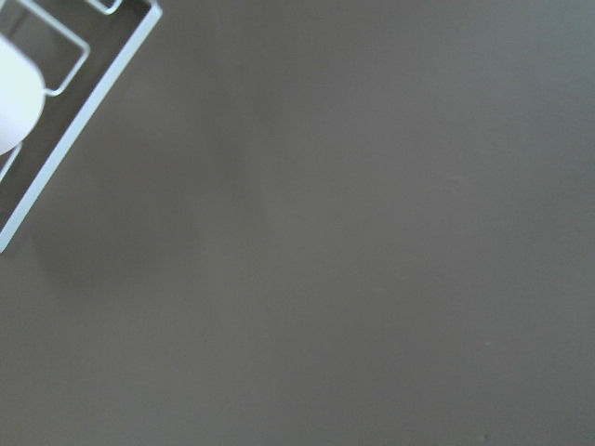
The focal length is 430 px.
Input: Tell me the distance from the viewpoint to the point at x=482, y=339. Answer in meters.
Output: The camera is 0.285 meters from the point at x=482, y=339.
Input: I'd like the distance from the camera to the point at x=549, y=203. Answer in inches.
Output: 11.1 inches from the camera.
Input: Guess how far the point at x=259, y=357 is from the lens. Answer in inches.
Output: It's roughly 11.5 inches from the lens.
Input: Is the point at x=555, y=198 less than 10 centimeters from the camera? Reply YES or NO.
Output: NO
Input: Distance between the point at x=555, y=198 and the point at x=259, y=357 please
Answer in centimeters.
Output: They're about 22.1 centimeters apart.
